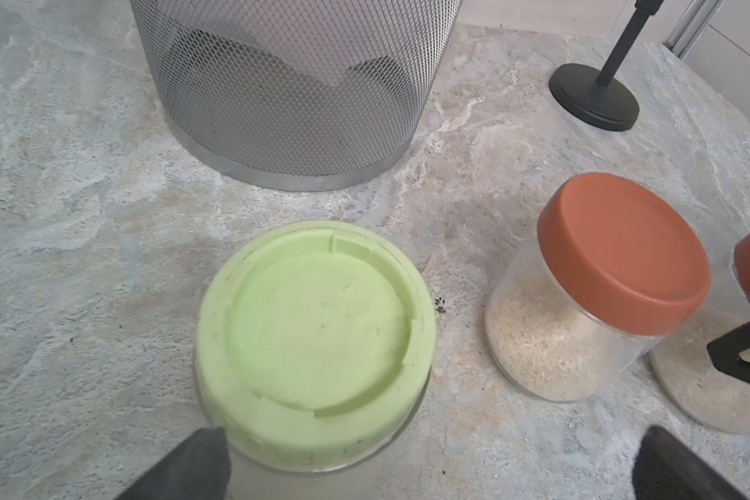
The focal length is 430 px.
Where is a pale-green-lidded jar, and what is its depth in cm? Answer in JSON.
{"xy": [311, 328], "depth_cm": 14.6}
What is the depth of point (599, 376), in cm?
22.9
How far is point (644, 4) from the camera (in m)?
0.457
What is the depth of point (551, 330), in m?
0.220
